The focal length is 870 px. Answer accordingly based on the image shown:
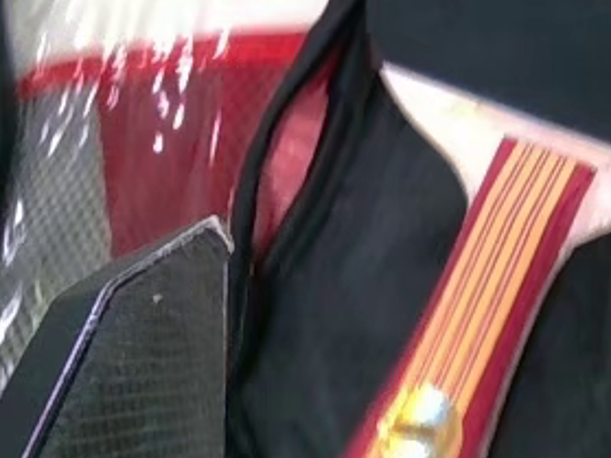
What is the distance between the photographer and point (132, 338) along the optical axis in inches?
3.33

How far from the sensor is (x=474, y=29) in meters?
0.233

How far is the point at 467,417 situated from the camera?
205 millimetres

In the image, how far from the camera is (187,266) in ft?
0.330

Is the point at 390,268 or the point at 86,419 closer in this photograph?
the point at 86,419

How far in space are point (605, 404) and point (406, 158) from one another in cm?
8.0

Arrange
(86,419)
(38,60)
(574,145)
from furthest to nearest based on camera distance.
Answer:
1. (38,60)
2. (574,145)
3. (86,419)

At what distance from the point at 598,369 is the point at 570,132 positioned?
0.060 m

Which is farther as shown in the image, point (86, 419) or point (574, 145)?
point (574, 145)

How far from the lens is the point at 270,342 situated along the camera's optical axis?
0.230 metres

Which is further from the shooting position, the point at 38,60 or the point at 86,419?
the point at 38,60

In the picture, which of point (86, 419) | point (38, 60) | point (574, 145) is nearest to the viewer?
point (86, 419)

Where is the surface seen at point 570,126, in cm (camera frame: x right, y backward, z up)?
(6.9, -21.6, 2.6)

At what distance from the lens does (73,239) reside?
0.268 m

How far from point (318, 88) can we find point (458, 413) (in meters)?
0.100

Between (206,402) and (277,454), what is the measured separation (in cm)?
12.6

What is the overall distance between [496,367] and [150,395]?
136 mm

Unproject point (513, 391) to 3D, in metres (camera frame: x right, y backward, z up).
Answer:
(0.050, -0.205, -0.038)

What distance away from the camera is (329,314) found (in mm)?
223

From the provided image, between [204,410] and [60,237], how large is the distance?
0.606ft

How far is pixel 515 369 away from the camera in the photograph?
0.207 meters

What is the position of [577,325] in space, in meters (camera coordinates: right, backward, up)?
(0.065, -0.203, -0.023)

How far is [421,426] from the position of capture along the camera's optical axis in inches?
8.15
